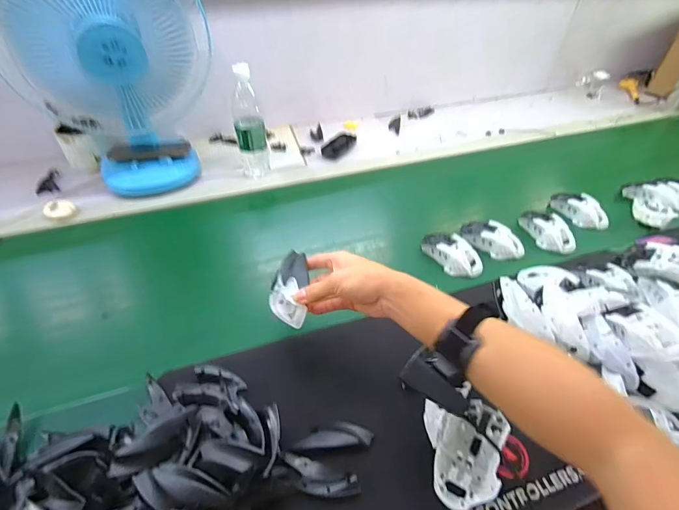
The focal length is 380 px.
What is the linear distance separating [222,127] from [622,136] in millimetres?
1204

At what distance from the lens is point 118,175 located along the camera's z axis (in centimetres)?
79.4

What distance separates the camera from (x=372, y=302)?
1.363ft

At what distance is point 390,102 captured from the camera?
115.3 cm

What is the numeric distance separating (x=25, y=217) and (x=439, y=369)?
0.848m

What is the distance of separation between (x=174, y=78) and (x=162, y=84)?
27 mm

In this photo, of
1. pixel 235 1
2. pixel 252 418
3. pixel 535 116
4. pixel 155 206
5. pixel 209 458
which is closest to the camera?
pixel 209 458

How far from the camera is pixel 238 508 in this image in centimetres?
37.4

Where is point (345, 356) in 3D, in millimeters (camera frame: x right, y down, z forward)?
(9, 147, 546)

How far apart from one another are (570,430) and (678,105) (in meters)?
1.351

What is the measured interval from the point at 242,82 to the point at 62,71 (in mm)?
301

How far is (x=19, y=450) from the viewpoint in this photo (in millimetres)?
439

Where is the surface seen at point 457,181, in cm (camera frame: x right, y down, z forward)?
(51.1, -32.0, 162.9)

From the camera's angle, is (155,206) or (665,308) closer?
(665,308)

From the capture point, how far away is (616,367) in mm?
472

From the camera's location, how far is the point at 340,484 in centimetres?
41.3

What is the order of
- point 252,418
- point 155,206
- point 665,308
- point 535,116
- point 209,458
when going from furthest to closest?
1. point 535,116
2. point 155,206
3. point 665,308
4. point 252,418
5. point 209,458

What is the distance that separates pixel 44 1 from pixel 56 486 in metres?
0.648

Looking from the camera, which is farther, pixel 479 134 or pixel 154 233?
pixel 154 233

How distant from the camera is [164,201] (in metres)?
0.835

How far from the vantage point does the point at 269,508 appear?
392 millimetres

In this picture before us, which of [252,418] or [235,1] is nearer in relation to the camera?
[252,418]

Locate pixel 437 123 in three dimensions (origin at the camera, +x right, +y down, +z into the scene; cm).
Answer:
(28.4, -38.1, 109.2)
